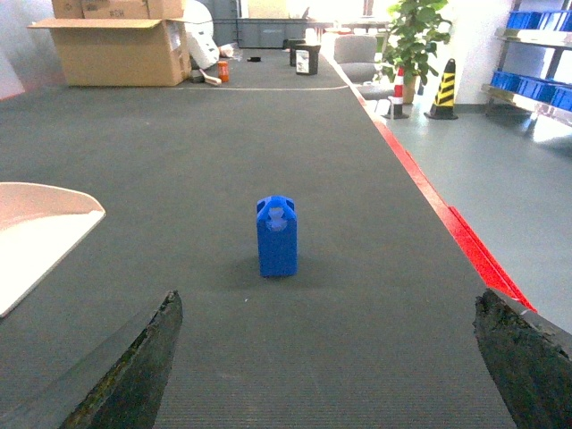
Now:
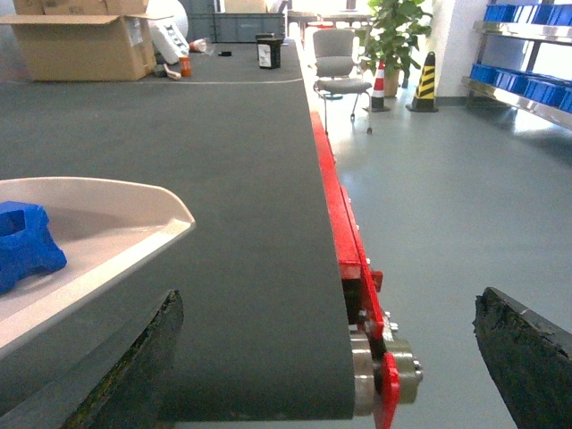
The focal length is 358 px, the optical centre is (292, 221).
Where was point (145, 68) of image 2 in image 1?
[182, 73]
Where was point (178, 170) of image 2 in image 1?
[261, 185]
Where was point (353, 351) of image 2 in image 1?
hidden
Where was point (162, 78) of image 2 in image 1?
[199, 83]
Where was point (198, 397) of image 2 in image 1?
out of view
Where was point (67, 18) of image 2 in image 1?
[109, 22]
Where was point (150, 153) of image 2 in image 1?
[223, 165]
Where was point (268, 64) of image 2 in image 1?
[306, 70]
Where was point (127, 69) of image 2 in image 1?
[166, 74]
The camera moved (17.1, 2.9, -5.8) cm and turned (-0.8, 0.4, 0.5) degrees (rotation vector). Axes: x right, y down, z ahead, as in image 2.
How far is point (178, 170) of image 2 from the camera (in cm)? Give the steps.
In image 1: (261, 185)
Lens distortion: small
Without the rotation = (261, 185) rotated by (0.8, -0.4, -0.5) degrees = (258, 180)
Shift in x = 258 - 178 = 80 px
Pixels from centre = 258 - 292 = -34 px
Depth = (focal length × move right - pixels from centre × move ahead) / shift = (358 × 17.1 - (-34) × (-5.8)) / 80 = (6121.8 - 197.2) / 80 = 5924.6 / 80 = 74.1 cm
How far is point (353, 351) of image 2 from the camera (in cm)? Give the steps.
In image 1: hidden, so can't triangulate
Estimated depth ≈ 35.1 cm
